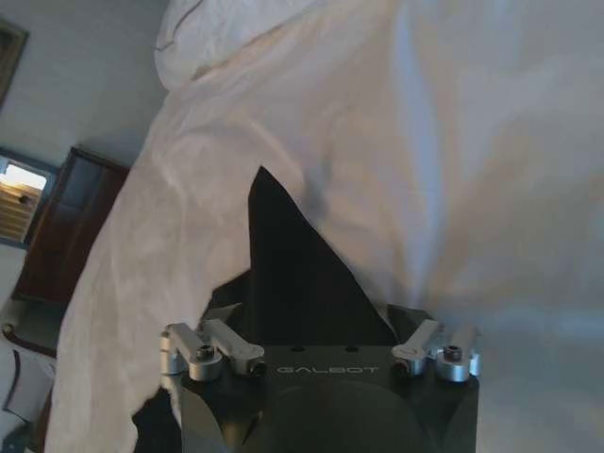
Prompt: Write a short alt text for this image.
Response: A robot gripper at a piece of black cloth on rumpled white fabric.

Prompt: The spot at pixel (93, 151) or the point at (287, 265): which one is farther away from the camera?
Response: The spot at pixel (93, 151)

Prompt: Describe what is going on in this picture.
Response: A dark gripper is over a bed or similar surface covered in rumpled white fabric, with a piece of black cloth bunched up at its jaws. Part of a room shows on the left, with a grey wall and dark wooden furniture.

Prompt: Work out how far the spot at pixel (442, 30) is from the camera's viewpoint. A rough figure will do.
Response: 0.2 m

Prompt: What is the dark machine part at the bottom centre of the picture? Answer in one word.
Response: Gripper

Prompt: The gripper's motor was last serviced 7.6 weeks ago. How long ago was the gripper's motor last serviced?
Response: 7.6 weeks ago

